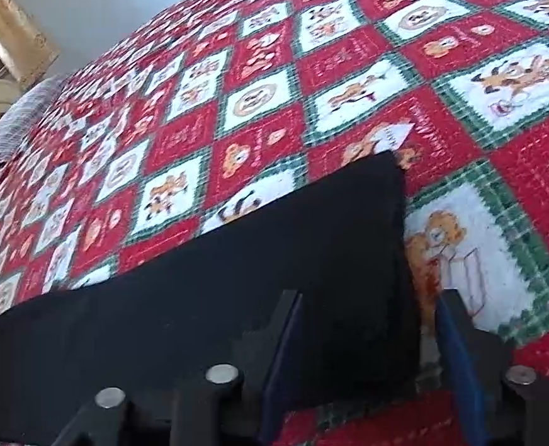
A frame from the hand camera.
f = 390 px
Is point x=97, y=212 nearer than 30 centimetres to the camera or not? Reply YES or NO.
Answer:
NO.
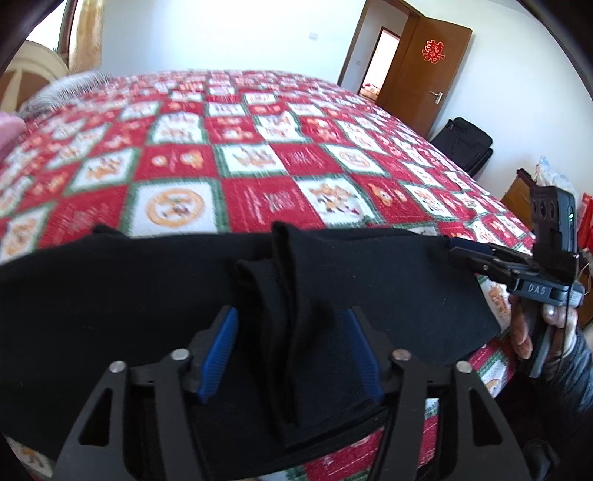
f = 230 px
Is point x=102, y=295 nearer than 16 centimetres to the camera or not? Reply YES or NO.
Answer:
YES.
